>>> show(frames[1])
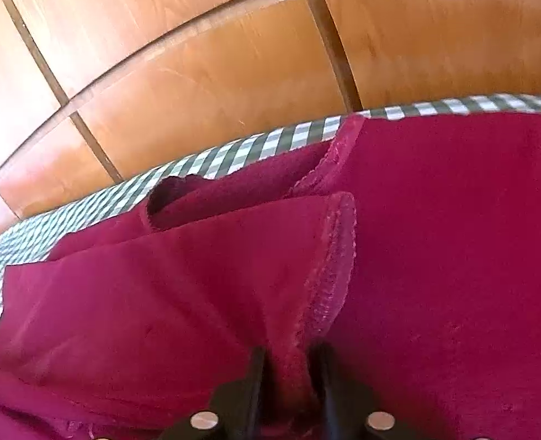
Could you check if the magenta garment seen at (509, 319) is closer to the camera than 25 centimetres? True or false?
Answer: true
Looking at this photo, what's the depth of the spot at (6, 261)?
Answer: That's 47.4 centimetres.
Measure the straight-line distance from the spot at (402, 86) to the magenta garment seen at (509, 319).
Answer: Estimated: 31.3 centimetres.
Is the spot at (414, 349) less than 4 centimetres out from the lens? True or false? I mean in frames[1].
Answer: false
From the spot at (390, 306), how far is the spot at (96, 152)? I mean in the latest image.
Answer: approx 53.5 centimetres
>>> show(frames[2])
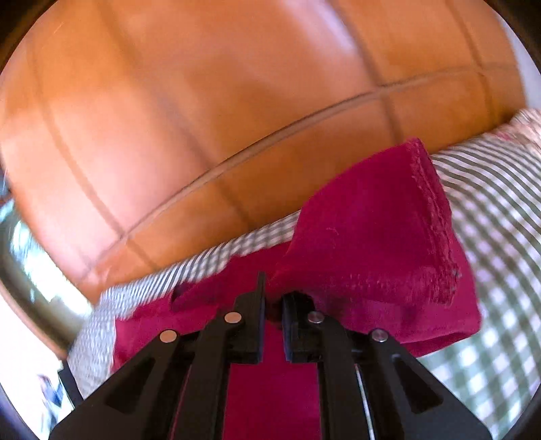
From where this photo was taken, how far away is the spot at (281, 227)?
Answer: Somewhere near 39.7 centimetres.
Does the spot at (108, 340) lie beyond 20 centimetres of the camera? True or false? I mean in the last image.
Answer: true
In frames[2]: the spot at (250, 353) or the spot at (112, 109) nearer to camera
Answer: Going with the spot at (250, 353).
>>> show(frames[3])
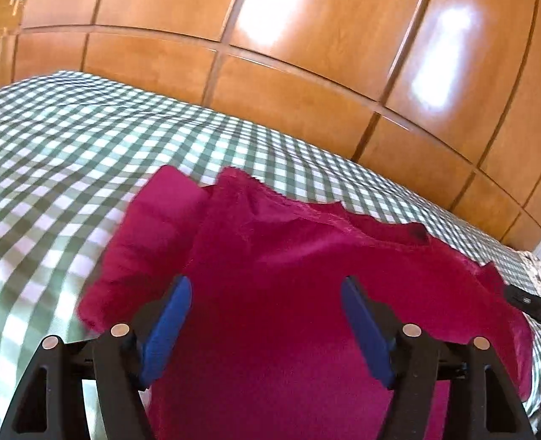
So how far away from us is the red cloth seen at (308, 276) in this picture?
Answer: About 19.1 centimetres from the camera.
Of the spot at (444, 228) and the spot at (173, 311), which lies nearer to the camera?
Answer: Should be the spot at (173, 311).
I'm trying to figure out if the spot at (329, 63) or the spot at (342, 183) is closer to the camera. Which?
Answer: The spot at (342, 183) is nearer the lens.
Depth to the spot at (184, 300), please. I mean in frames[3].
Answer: Estimated at 10.7 centimetres.
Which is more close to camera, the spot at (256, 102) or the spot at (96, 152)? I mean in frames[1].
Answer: The spot at (256, 102) is nearer the lens.
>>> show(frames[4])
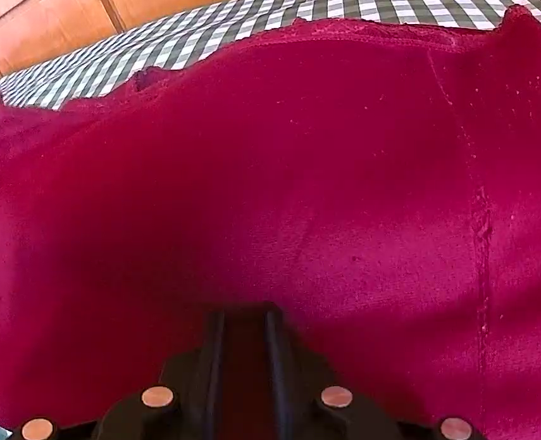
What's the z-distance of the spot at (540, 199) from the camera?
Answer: 10.7 centimetres, roughly.
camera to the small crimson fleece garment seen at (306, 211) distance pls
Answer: The small crimson fleece garment seen at (306, 211) sits about 12.8 centimetres away.
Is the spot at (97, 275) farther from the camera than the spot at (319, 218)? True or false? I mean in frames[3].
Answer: false
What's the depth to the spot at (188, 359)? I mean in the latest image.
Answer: The depth is 9.1 centimetres.
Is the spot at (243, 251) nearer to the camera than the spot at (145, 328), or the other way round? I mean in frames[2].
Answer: Pretty sure it's the spot at (145, 328).
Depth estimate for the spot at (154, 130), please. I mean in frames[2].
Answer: Its depth is about 36.1 centimetres.
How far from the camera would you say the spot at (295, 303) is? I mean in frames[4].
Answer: I'd say 11.7 centimetres.
